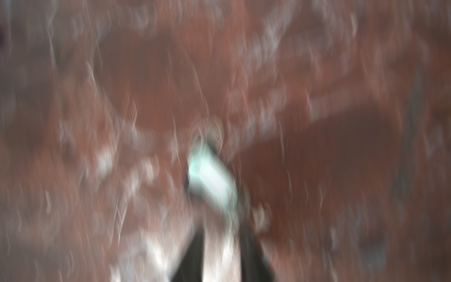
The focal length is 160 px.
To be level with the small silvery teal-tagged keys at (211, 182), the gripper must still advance 4 centimeters.
